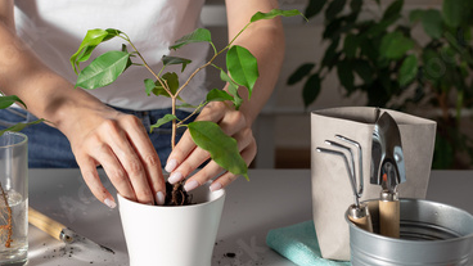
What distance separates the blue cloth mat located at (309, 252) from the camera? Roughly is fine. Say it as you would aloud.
Four feet
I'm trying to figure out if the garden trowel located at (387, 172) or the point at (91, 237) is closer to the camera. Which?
The garden trowel located at (387, 172)
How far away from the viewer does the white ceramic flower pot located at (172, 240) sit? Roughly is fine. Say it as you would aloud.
Four feet
